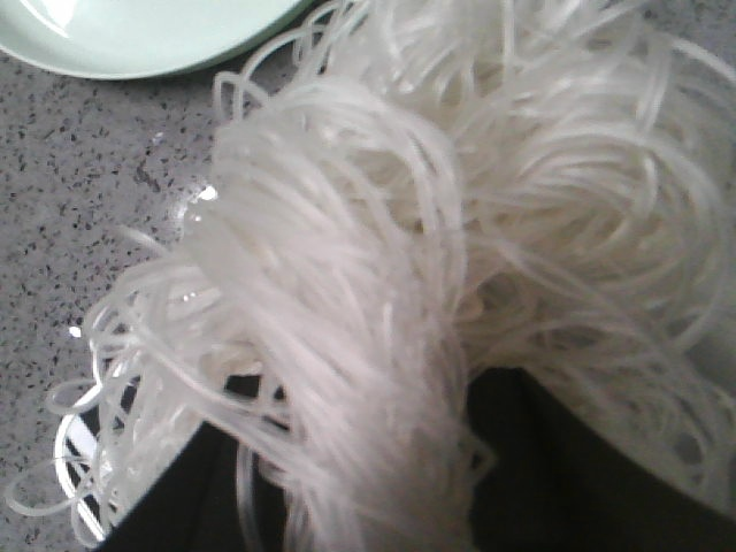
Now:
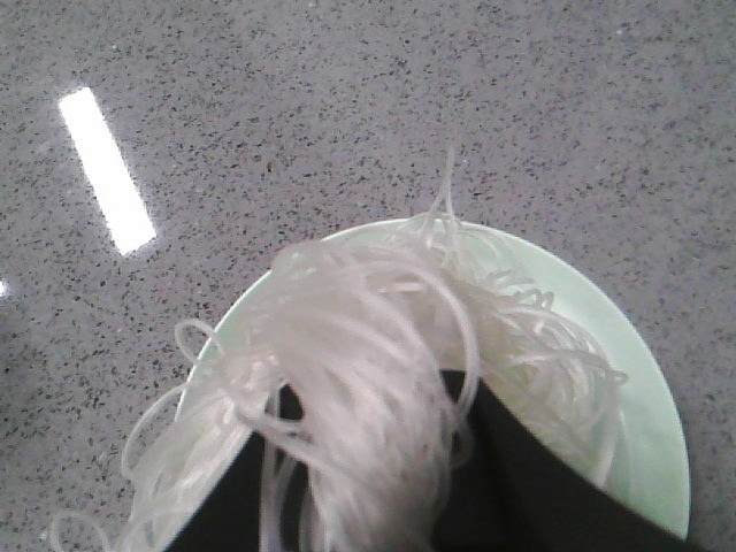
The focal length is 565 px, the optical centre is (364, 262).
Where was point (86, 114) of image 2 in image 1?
out of view
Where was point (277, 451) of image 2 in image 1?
on the gripper
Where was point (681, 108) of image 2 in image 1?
out of view
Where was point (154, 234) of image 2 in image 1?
out of view
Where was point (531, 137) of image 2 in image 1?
out of view
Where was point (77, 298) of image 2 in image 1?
out of view
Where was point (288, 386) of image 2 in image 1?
on the gripper
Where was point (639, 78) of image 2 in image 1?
out of view
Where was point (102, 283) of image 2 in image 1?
out of view
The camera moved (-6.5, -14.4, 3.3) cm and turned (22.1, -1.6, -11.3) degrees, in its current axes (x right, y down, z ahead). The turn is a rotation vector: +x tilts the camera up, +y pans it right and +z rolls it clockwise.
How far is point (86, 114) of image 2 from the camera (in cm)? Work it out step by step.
Match in image 1: out of view, so can't triangulate
Depth ≈ 33.1 cm
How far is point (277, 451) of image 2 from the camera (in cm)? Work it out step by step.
Match in image 1: it moves with the camera, so can't triangulate
Depth ≈ 9.2 cm
